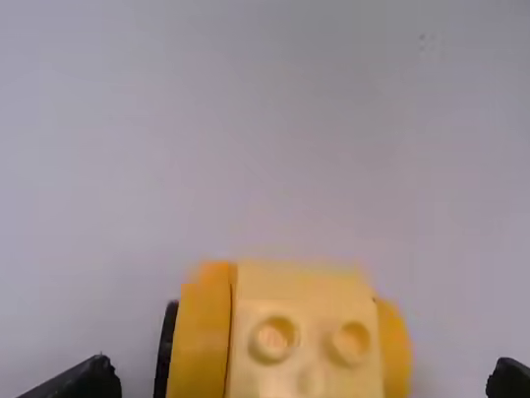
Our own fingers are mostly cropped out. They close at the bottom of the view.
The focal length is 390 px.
To aim directly at the studs at (x=274, y=338), the end effector must shift, in its own camera frame, up.
Taken left-right from the claw, the studs at (x=274, y=338) are located 0.5 centimeters left.
The distance between the lens and the studs at (x=274, y=338) is 7.8 centimeters.
